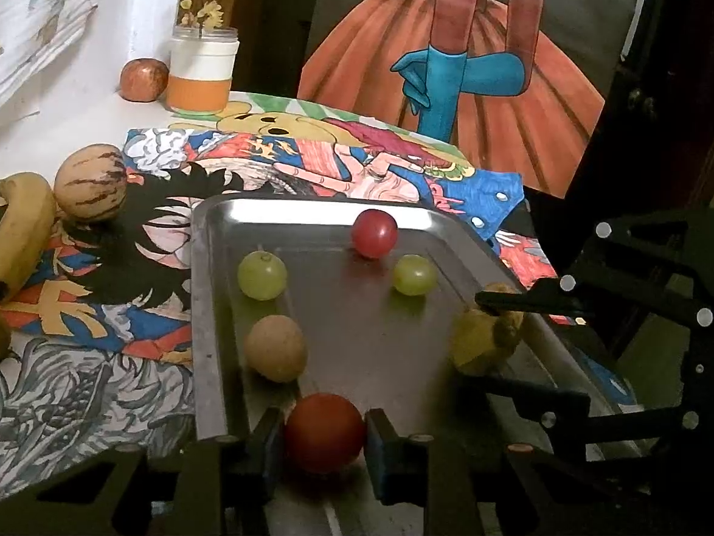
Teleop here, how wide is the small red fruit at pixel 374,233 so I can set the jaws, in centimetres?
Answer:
3.0 centimetres
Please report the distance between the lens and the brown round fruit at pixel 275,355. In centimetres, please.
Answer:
18.2 centimetres
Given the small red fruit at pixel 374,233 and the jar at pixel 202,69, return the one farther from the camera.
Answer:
the jar
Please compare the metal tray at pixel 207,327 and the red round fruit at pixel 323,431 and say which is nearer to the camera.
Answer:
the red round fruit
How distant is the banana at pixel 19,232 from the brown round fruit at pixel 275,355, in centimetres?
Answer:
14.7 centimetres
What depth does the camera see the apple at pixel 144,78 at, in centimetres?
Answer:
47.7 centimetres
